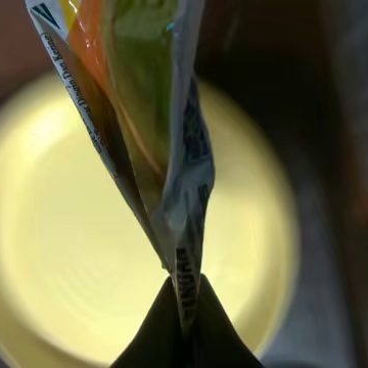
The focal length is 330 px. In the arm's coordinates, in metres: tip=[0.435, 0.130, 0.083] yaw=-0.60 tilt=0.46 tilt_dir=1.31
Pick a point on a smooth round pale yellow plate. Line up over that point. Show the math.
Smooth round pale yellow plate: pixel (41, 257)
Where the gripper would land: (207, 246)
Gap right in the image ≈ -0.096 m
Gap up in the image ≈ -0.009 m
Image right, in the arm's axes = (cos(yaw), sin(yaw)) = (cos(-0.60), sin(-0.60)) = (0.825, -0.565)
Image up, in the arm's axes = (-sin(yaw), cos(yaw)) = (0.565, 0.825)
Move = gap right * image right + gap up * image up = -0.096 * (0.825, -0.565) + (-0.009) * (0.565, 0.825) = (-0.084, 0.047) m
New position = tip + move = (0.435, 0.130) + (-0.084, 0.047) = (0.351, 0.177) m
Length of the move = sqrt((-0.084)^2 + 0.047^2) = 0.096 m
Lined up before the move (within 0.02 m)? 0.096 >= 0.02, so no
